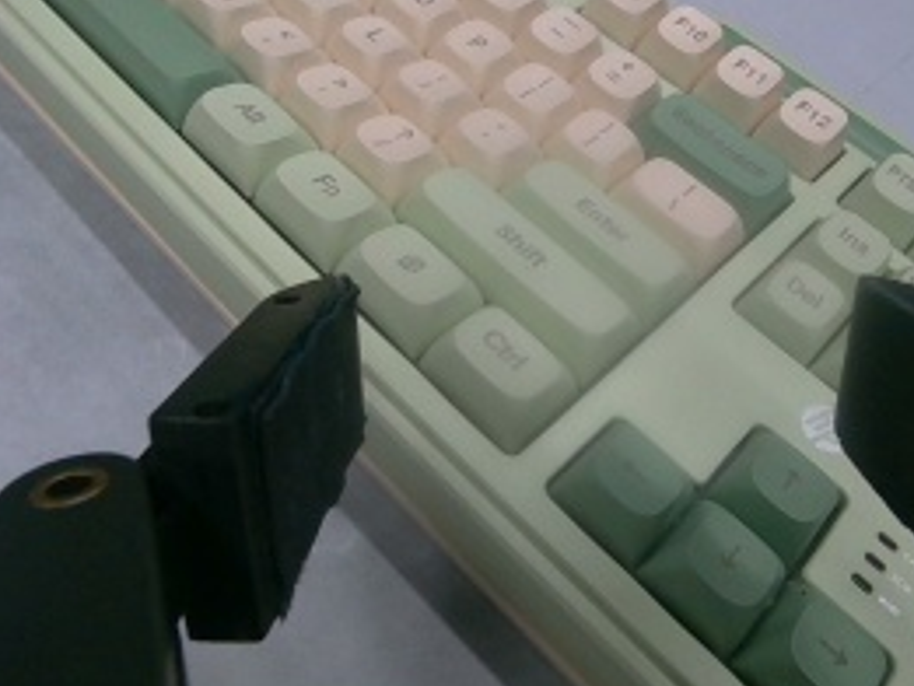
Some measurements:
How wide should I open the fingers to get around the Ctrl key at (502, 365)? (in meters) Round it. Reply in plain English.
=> Side to side, the width of the Ctrl key at (502, 365) is about 0.02 meters.
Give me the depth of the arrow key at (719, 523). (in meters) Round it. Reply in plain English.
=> The arrow key at (719, 523) has a depth from the camera of 0.12 meters.
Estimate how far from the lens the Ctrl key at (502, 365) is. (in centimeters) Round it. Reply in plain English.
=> The estimated depth of the Ctrl key at (502, 365) from the camera is 13 centimeters.
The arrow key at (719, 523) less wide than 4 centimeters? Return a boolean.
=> True
